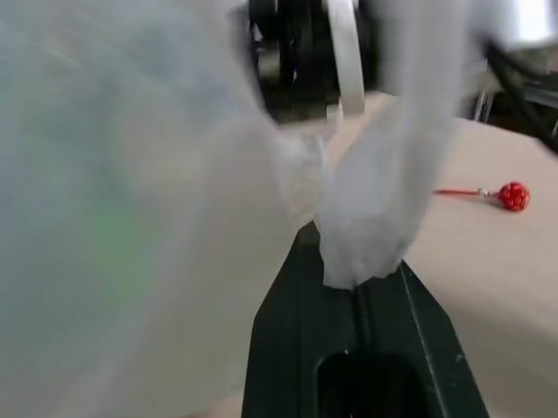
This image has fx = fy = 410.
front-most of the spot at 530,202, the spot at 364,329:
The spot at 364,329
sensor-to-spot at 328,298 distance:
2.6 inches
distance camera to the spot at 303,300:
2.6 inches
less depth (the spot at 282,353 vs the spot at 355,92):
The spot at 282,353
